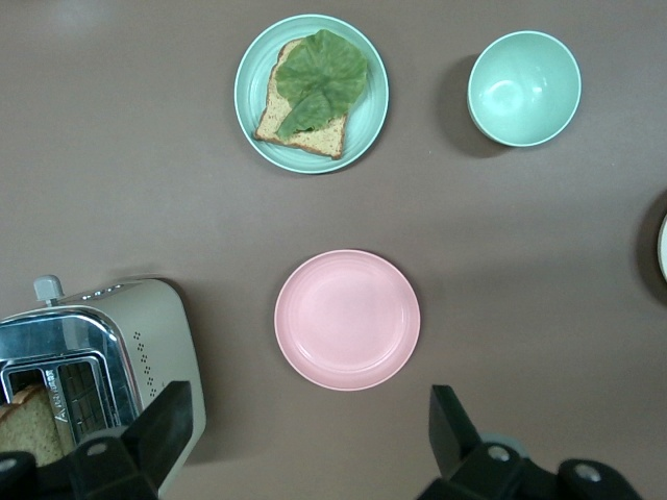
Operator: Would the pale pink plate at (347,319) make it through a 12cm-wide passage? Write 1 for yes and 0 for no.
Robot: 0
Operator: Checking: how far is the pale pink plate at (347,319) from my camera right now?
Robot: Estimated at 22in.
